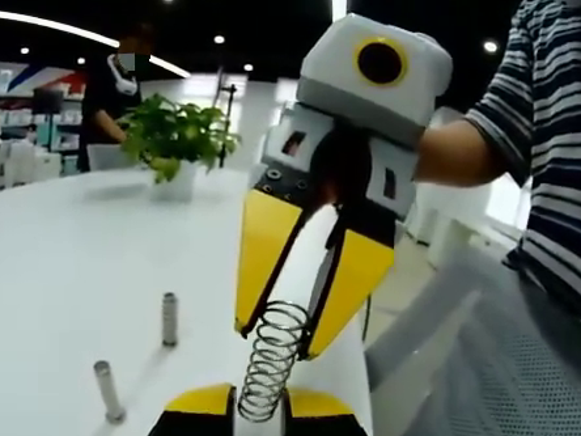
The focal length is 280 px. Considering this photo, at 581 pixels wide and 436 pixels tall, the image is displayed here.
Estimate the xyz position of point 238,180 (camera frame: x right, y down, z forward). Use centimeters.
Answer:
(-27.8, -21.0, 148.5)

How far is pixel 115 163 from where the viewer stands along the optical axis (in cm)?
120.9

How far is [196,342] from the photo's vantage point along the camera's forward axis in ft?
0.802

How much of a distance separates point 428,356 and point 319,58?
0.283 m

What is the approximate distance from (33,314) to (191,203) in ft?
2.045

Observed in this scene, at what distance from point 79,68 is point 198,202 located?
204.72 inches

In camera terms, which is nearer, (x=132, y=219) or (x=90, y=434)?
(x=90, y=434)

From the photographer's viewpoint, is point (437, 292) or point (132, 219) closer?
point (437, 292)

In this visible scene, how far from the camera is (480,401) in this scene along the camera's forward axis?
0.499ft

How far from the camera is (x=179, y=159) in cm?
74.9

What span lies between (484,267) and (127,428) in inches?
13.31

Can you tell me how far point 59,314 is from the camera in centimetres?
21.2

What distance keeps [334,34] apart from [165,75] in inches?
224.64

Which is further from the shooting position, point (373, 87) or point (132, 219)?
point (132, 219)

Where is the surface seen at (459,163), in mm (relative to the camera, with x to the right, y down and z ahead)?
(207, -73, 289)

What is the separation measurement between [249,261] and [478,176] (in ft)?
1.168

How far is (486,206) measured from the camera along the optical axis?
10.351ft

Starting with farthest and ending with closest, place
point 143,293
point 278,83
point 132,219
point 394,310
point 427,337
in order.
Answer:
point 278,83, point 394,310, point 132,219, point 143,293, point 427,337

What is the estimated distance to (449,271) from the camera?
0.252 meters

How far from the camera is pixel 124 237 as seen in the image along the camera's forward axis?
17.94 inches

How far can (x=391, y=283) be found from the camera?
2.542 metres

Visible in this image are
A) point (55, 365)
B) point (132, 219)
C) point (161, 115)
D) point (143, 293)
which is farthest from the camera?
point (161, 115)

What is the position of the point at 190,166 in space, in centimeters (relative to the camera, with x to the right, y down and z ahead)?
(-29.6, -15.9, 78.6)
